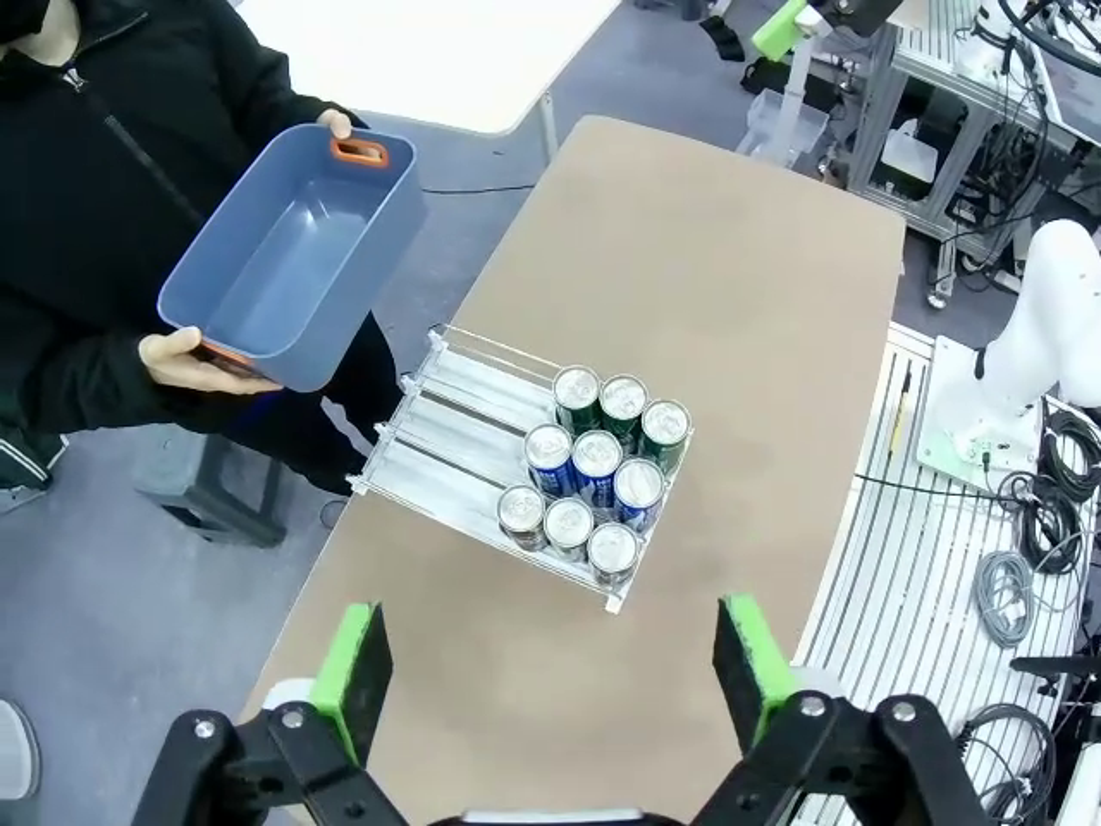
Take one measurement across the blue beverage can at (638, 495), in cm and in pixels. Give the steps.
True span ≈ 4.6 cm
Opposite edges: (616, 495), (661, 495)
Apparent span = 661 - 616 = 45 px
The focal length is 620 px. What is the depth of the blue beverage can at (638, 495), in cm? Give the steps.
Distance = focal length × true span / apparent span = 620 × 4.6 / 45 = 63.4 cm
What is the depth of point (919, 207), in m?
1.722
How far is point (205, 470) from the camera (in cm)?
137.9
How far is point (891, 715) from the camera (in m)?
0.088
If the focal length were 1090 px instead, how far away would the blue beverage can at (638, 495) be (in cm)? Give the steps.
Distance = focal length × true span / apparent span = 1090 × 4.6 / 45 = 111.4 cm
